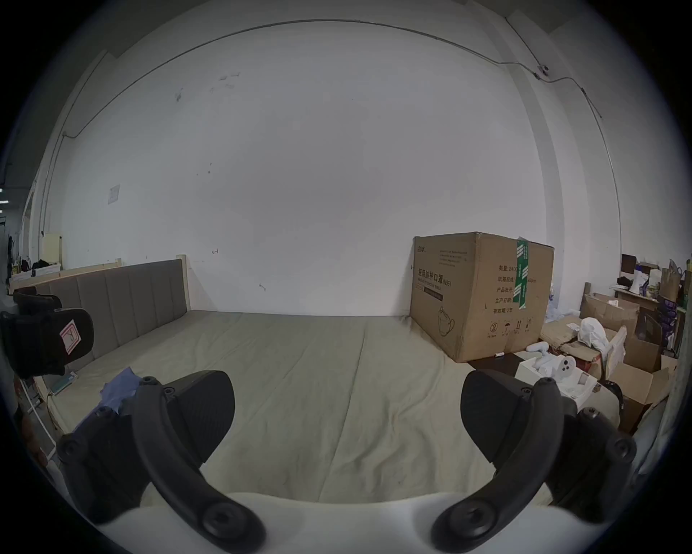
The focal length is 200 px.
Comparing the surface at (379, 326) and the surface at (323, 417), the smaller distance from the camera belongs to the surface at (323, 417).
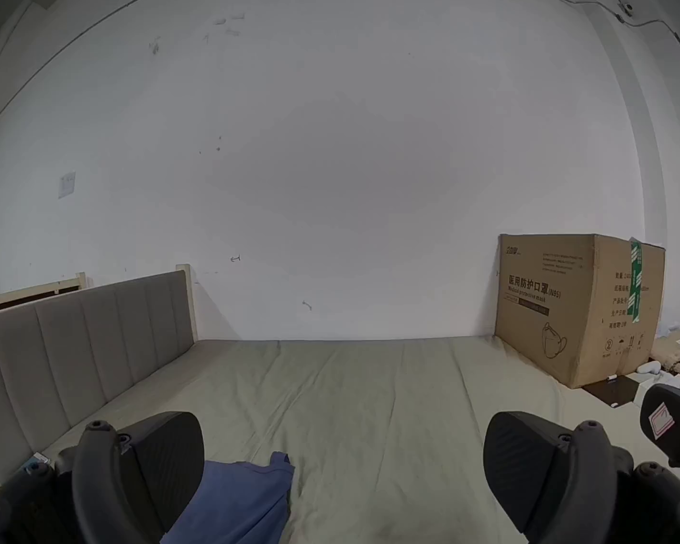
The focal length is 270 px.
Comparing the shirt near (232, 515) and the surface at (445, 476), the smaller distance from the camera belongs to the shirt near (232, 515).
